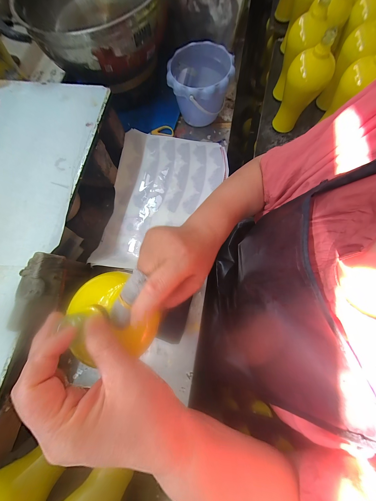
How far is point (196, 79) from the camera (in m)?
0.415
